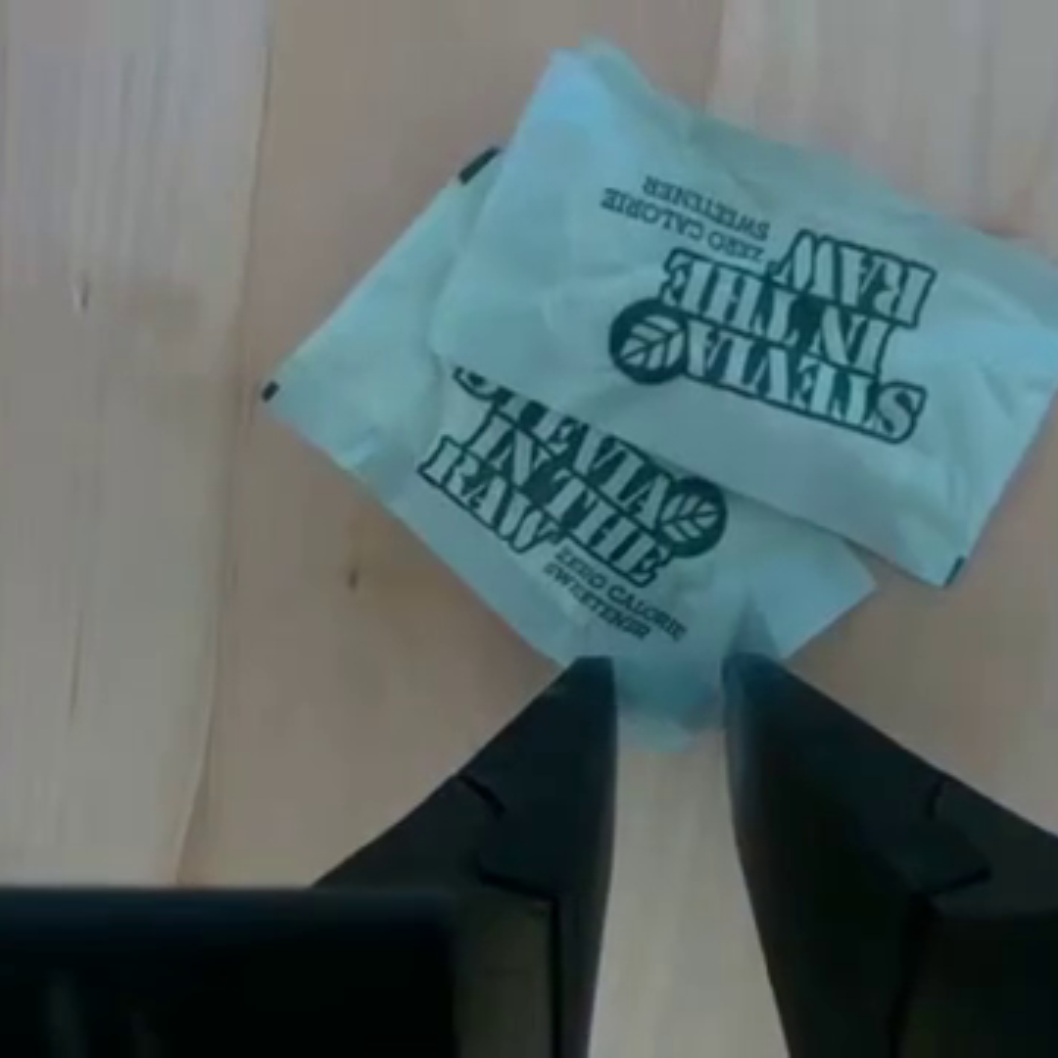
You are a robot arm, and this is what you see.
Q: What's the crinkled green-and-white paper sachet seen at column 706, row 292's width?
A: 3.4 centimeters
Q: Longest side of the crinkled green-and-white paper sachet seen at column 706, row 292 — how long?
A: 6.1 centimeters
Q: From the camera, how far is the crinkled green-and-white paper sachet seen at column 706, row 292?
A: 9.7 centimeters
